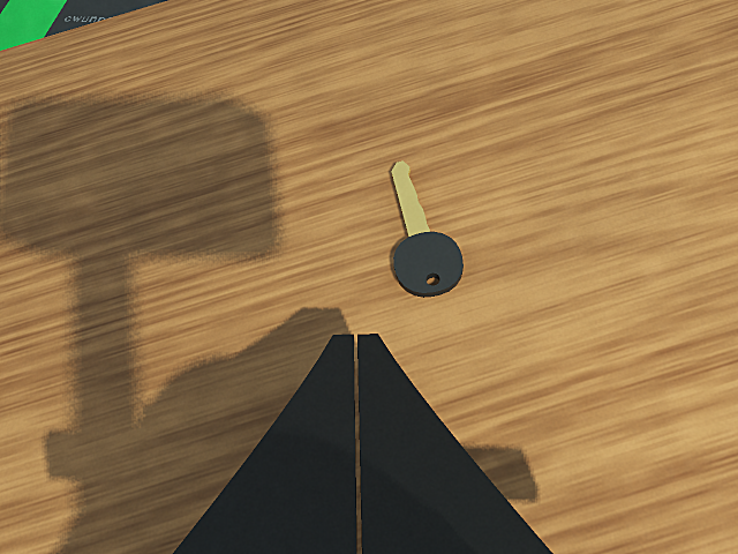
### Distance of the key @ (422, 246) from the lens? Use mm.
approximately 161 millimeters

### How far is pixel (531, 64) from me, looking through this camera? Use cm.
approximately 19.2 centimeters

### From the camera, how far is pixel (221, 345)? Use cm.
approximately 15.9 centimeters

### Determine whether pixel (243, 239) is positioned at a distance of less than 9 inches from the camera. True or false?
true

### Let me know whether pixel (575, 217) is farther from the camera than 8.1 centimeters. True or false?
true

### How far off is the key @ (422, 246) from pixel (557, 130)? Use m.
approximately 0.062 meters

